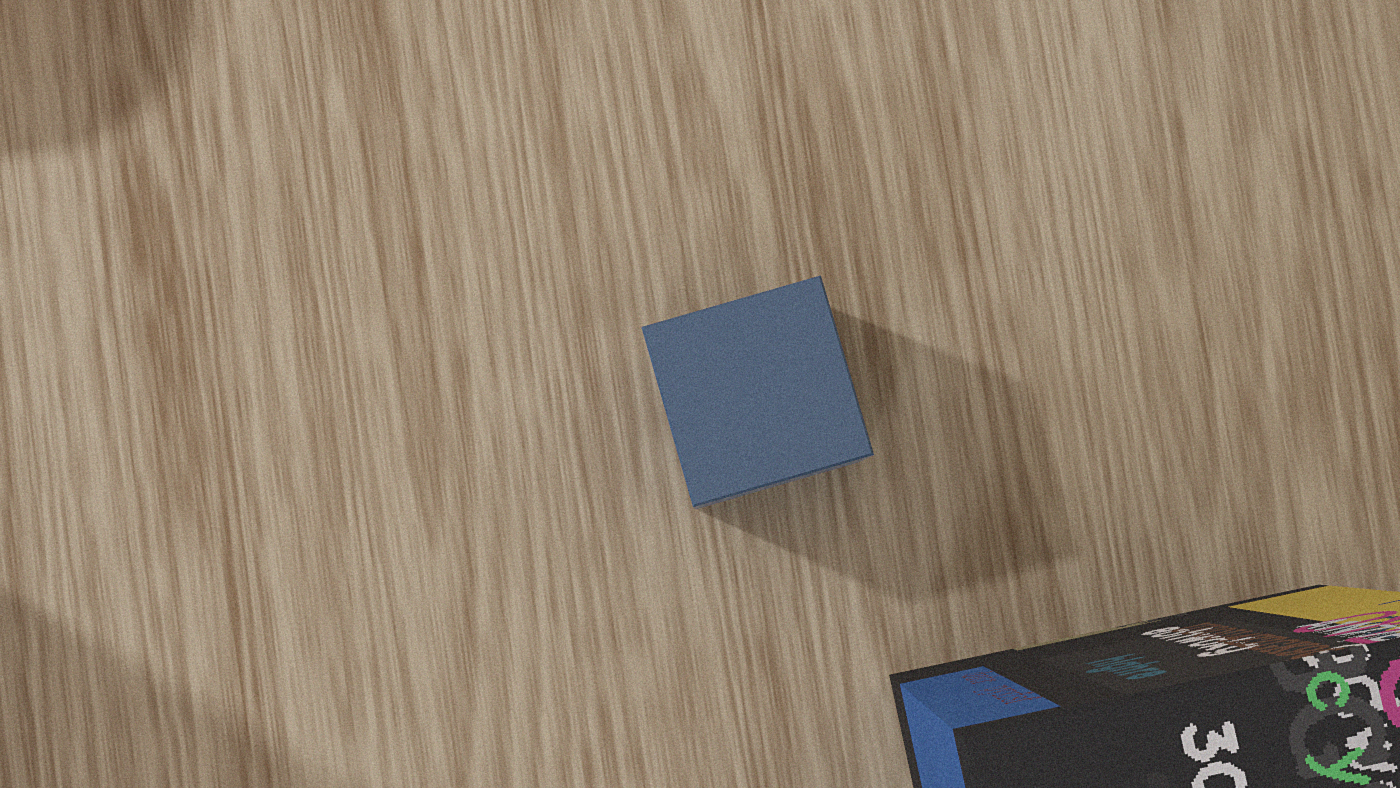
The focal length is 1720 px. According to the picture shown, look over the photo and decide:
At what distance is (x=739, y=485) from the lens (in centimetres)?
23.9

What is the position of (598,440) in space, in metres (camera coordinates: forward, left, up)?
(0.267, 0.016, -0.007)

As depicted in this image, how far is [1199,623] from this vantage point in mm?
244

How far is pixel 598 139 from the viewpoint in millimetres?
270

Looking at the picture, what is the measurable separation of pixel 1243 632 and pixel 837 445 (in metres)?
0.059

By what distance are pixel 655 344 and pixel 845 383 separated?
0.089ft

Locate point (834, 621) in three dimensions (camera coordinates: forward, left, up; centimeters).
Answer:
(26.4, -2.1, -3.5)

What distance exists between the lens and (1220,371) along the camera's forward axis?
26.6 centimetres

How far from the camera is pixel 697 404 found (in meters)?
0.240

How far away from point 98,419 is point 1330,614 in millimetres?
182

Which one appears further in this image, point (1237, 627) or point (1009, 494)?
point (1009, 494)

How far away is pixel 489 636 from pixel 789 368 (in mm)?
65

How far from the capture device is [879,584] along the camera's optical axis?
0.264 meters

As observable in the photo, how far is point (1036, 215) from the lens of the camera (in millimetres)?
269

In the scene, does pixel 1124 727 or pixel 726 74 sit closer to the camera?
pixel 1124 727

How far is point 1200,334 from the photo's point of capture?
0.875 ft
